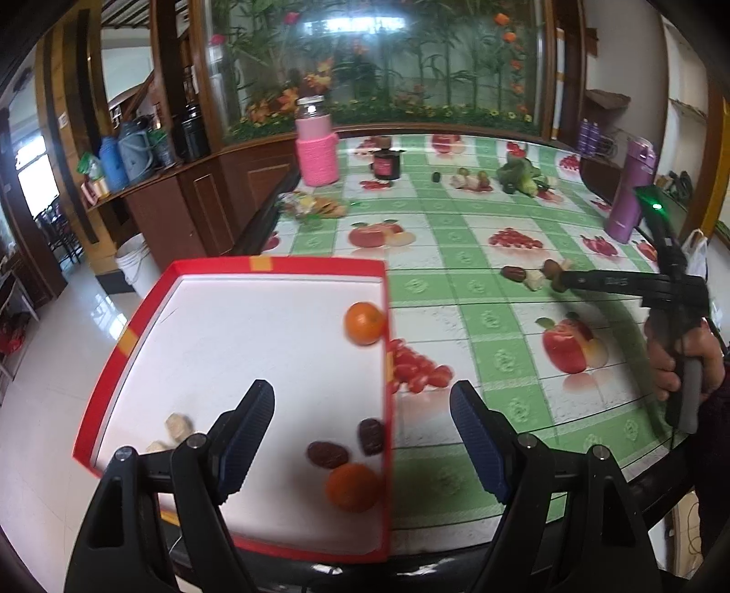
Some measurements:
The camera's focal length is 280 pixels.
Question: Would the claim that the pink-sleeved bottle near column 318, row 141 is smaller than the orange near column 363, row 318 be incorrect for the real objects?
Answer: yes

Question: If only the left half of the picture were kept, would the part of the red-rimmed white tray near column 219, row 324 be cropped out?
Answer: no

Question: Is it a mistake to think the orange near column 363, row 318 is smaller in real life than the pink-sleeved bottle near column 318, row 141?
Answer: no

